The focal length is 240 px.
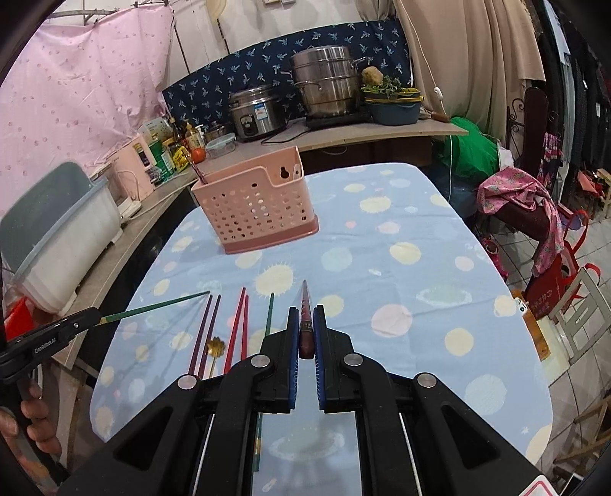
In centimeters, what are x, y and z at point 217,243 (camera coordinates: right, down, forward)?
(-19.2, -2.8, 47.9)

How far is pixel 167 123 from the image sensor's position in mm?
1117

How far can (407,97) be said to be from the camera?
26.24 inches

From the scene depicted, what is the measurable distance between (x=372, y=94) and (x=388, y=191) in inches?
21.34

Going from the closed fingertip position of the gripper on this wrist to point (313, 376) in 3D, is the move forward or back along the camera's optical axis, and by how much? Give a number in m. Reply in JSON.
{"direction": "forward", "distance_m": 0.104}

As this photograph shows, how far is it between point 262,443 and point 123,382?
0.886 feet

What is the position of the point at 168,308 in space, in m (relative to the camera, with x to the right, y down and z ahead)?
(-0.249, 0.093, 0.366)

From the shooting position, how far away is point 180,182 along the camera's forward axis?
2.427 ft

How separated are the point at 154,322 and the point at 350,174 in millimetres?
543

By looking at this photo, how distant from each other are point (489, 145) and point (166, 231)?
1.440 metres

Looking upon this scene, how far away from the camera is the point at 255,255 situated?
41.2 centimetres

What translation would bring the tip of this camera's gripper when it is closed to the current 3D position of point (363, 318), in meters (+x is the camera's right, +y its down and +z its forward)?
(0.065, 0.037, 0.139)

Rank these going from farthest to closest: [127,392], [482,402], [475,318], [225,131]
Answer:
[225,131] > [127,392] > [475,318] > [482,402]

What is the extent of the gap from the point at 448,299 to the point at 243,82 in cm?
138.2

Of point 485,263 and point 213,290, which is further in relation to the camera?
point 213,290

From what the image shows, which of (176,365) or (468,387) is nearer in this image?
(468,387)

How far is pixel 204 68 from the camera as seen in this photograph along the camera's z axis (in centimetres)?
92.5

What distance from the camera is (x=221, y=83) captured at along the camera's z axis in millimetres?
1009

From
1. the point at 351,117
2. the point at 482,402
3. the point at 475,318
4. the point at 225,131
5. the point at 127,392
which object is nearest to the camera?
the point at 482,402

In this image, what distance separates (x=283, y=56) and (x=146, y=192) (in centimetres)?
96.6

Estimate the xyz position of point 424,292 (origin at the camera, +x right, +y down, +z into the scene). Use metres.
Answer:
(0.147, 0.045, 0.270)

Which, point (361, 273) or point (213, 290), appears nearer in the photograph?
point (361, 273)

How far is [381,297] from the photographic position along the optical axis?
28.3cm

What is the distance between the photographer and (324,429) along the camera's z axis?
0.185 m

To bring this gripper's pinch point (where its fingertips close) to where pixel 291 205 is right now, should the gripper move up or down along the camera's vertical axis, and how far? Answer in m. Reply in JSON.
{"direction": "up", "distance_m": 0.120}

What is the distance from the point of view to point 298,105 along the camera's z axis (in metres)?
1.153

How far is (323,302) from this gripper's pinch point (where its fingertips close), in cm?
17.5
